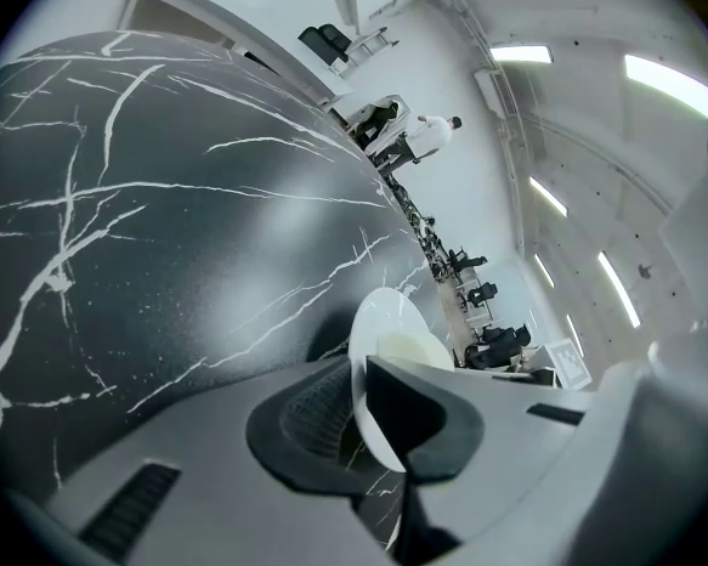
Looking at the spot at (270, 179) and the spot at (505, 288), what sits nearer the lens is the spot at (270, 179).
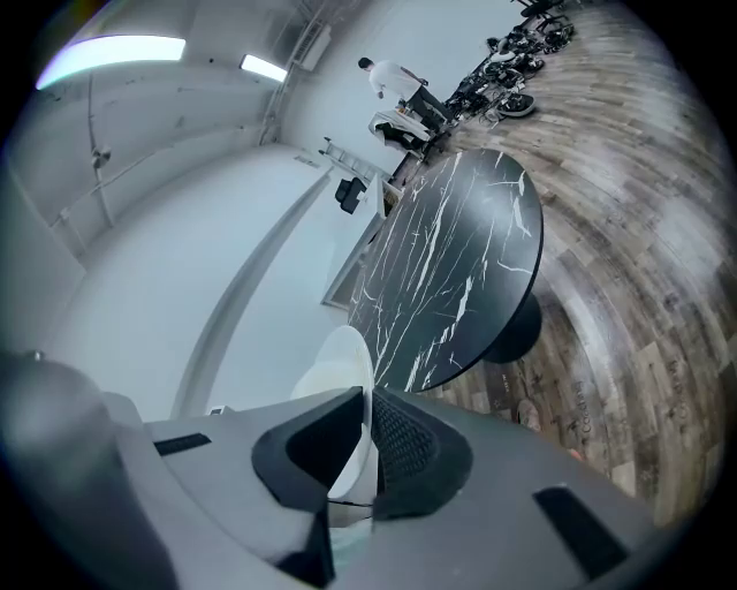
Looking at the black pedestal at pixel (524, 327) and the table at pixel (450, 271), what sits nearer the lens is the table.
